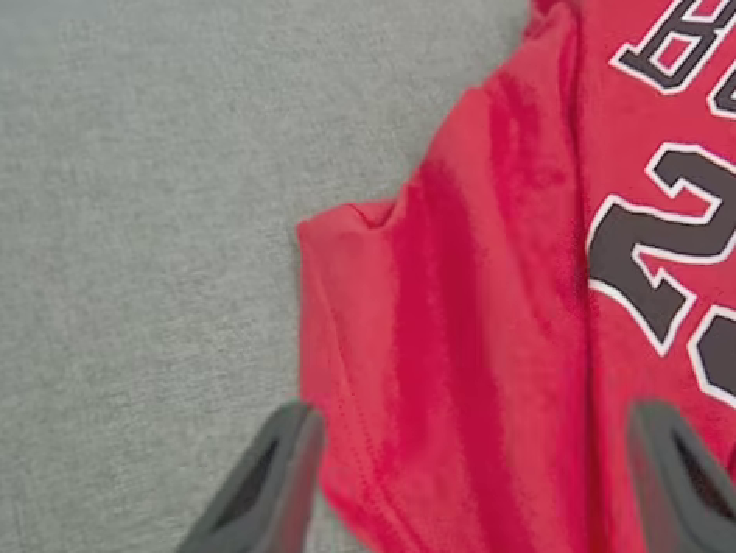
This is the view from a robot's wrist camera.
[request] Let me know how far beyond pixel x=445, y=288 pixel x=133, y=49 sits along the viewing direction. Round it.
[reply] Roughly 8 cm.
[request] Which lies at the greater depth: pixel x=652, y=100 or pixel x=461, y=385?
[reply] pixel x=652, y=100
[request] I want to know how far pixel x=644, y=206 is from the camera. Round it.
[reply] 24 cm from the camera.
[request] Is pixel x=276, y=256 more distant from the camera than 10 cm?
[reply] yes
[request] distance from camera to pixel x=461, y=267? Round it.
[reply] I'd estimate 23 cm.
